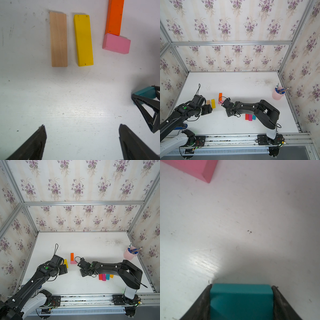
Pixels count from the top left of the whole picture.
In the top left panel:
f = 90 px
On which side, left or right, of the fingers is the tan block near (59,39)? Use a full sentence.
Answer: Compared with the jaws, the tan block near (59,39) is off to the left.
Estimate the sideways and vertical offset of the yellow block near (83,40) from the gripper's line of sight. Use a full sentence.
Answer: In its own frame, the gripper should go toward the yellow block near (83,40) by 0.002 meters left and 0.073 meters up.
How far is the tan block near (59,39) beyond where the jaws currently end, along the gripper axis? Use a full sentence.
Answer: The approach depth from the fingertips to the tan block near (59,39) is about 0.116 meters.
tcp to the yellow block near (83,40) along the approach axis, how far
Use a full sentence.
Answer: Ignoring sideways offset, the yellow block near (83,40) is ahead of the fingertips along the gripper's pointing direction by 0.123 meters.
